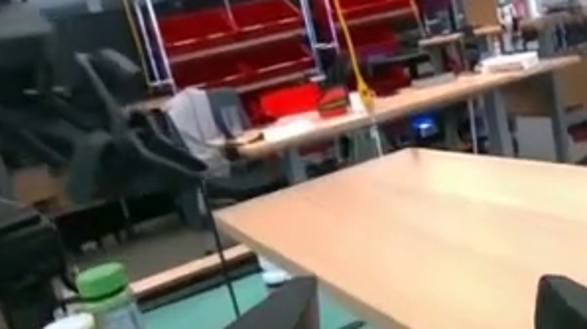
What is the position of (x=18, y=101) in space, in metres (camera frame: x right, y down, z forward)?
(-0.232, -0.053, 0.575)

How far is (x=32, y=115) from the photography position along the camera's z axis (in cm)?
58.1

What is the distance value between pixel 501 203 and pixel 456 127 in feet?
10.565

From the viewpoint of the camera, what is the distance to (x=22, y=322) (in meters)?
0.694

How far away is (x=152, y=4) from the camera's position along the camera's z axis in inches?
163.83

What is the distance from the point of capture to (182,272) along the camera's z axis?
0.837m

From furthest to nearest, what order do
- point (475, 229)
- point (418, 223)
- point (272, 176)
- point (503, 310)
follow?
1. point (272, 176)
2. point (418, 223)
3. point (475, 229)
4. point (503, 310)

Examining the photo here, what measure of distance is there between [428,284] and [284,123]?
2.578 m

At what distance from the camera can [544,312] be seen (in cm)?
9.8

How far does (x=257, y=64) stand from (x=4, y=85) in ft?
12.332

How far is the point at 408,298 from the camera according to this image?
26.8 centimetres

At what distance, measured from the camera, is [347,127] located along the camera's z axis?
244.1cm

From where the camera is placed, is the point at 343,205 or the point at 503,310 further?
the point at 343,205

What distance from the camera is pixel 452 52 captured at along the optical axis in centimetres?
365.8

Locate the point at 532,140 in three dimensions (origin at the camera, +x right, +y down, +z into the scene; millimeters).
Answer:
(1434, -142, 3683)

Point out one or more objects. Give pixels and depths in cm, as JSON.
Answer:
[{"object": "shelf", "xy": [560, 237], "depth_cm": 29.0}]

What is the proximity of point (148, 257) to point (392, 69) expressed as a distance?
181.3 centimetres

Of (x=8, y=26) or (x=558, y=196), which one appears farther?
(x=8, y=26)
